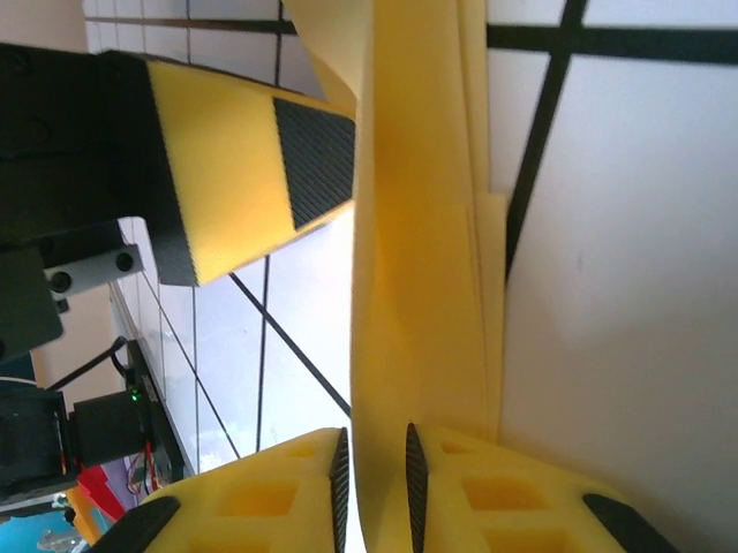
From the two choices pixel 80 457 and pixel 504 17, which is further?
pixel 80 457

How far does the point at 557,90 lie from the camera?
0.069m

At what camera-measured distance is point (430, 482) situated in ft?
0.219

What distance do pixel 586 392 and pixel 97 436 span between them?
17.65 inches

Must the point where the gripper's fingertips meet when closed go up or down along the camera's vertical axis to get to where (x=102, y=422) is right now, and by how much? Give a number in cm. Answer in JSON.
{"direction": "down", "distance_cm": 9.3}

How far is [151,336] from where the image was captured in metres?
0.418

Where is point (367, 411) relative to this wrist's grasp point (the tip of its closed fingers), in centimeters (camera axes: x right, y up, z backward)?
(-0.2, 0.7, -0.1)

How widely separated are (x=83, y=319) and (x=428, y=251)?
2.435ft

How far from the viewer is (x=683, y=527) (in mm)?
63

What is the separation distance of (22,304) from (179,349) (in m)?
0.233

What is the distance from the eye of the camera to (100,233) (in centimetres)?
13.6

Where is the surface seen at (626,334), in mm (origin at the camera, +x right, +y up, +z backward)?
(38, -8, -66)

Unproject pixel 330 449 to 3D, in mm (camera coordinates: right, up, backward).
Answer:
(-7, -29, -78)

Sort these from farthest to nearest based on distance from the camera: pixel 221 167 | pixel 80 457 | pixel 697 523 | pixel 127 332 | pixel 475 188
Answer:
pixel 127 332 → pixel 80 457 → pixel 221 167 → pixel 475 188 → pixel 697 523

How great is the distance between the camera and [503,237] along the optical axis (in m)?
0.080

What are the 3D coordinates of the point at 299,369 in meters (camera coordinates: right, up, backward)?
(-0.024, -0.031, -0.161)

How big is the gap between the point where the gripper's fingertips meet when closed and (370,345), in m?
0.021

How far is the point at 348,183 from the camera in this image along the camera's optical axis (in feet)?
0.324

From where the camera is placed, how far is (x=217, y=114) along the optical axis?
0.107m

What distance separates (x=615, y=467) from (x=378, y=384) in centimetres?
4.5

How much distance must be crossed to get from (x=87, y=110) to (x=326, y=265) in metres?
0.075

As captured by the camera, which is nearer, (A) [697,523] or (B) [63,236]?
(A) [697,523]

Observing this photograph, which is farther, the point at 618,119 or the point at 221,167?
the point at 221,167

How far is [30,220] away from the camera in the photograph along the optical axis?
0.109 meters

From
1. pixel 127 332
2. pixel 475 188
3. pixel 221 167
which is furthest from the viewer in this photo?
pixel 127 332

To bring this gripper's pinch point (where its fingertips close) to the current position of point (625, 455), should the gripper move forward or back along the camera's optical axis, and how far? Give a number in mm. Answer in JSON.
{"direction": "back", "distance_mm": 24}
